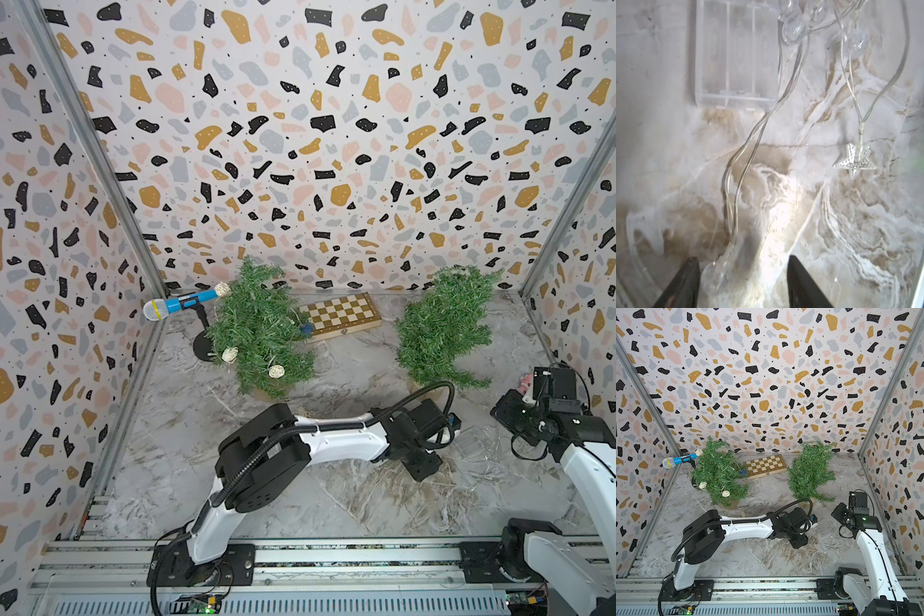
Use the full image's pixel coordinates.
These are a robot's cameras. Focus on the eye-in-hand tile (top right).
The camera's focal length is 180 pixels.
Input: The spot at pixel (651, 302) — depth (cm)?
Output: 9.4 cm from the camera.
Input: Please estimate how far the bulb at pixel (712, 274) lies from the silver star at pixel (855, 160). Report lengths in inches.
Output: About 5.0 in, straight-line.
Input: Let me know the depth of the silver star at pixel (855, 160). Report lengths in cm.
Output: Approximately 15.0 cm.
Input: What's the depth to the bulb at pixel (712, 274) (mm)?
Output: That's 107 mm.
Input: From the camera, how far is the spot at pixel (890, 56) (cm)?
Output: Approximately 17.2 cm.
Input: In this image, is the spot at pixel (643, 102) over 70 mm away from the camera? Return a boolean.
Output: true
